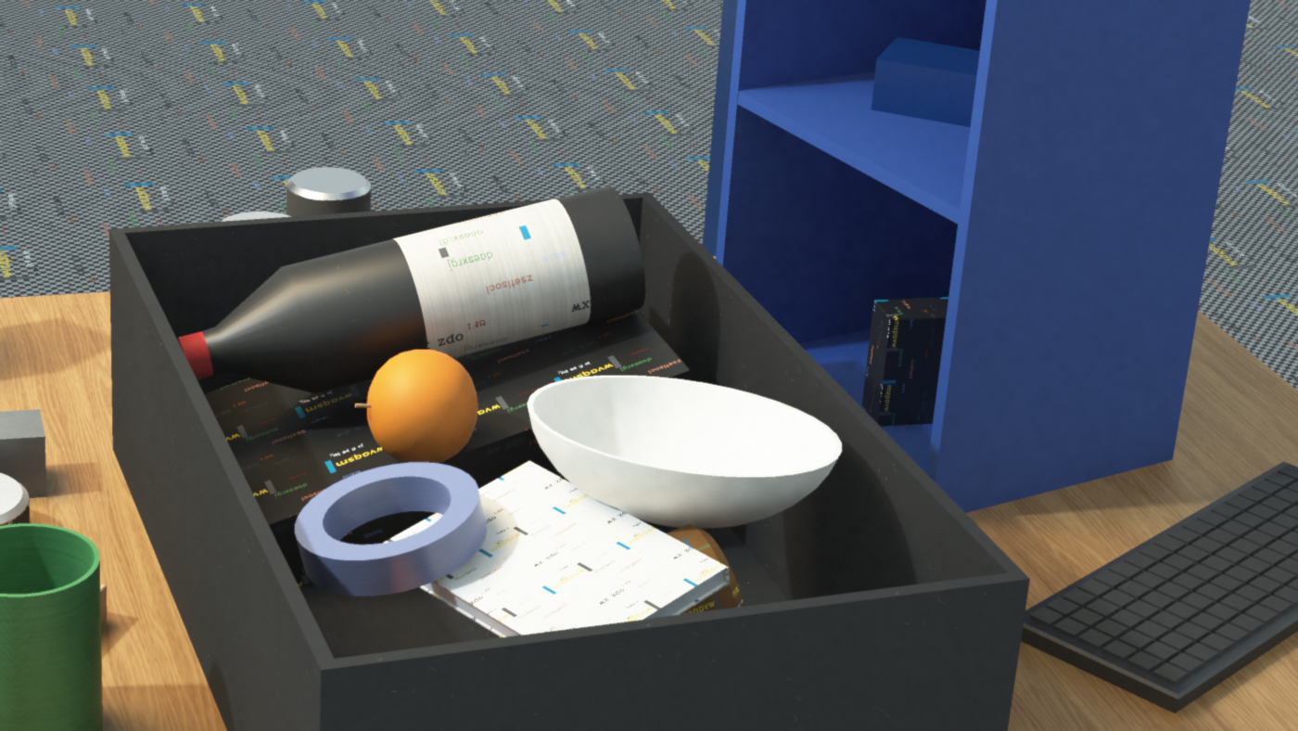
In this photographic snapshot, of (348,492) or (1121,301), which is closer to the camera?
(348,492)

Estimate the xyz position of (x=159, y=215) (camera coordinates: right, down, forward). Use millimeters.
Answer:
(-894, -273, 4803)

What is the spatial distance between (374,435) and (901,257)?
0.60 m

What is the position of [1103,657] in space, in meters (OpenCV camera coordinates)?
(0.292, 0.187, 1.689)

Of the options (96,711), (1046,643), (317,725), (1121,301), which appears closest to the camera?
(317,725)

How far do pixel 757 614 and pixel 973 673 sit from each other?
148mm

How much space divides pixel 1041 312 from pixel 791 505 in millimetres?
368

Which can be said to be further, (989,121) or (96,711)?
(989,121)

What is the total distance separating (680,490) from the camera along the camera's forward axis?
150.9cm

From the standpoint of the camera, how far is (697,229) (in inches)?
193.97

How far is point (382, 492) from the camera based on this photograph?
5.131ft

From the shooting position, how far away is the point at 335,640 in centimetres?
166.3

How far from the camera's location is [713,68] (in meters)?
5.82

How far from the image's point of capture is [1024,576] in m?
1.45

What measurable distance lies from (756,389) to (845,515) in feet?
0.50

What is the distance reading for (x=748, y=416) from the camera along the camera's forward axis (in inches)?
65.86

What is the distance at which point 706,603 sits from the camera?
150.2 cm
